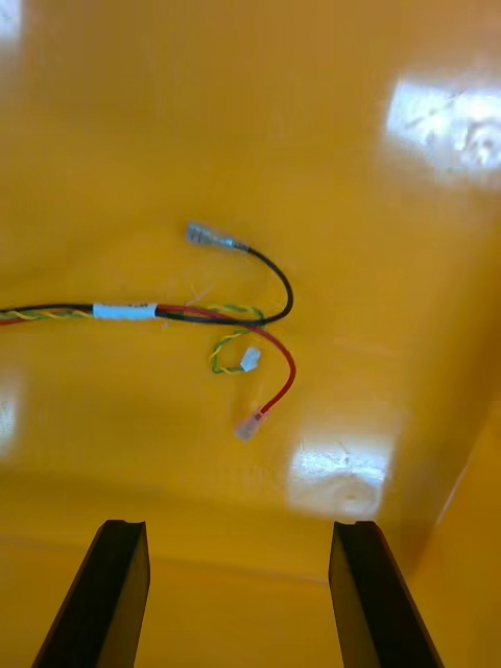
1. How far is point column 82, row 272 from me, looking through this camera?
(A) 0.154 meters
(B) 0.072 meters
(A) 0.154 meters
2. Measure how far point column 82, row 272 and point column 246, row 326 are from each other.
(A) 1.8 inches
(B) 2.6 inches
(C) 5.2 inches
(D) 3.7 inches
(B) 2.6 inches
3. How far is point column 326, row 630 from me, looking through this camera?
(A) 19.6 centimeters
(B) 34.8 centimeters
(A) 19.6 centimeters
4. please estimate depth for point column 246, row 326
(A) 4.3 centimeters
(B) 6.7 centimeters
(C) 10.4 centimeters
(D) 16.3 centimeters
(D) 16.3 centimeters
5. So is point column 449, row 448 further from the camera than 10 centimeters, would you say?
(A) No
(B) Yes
(B) Yes
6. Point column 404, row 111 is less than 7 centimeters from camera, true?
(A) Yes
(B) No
(B) No
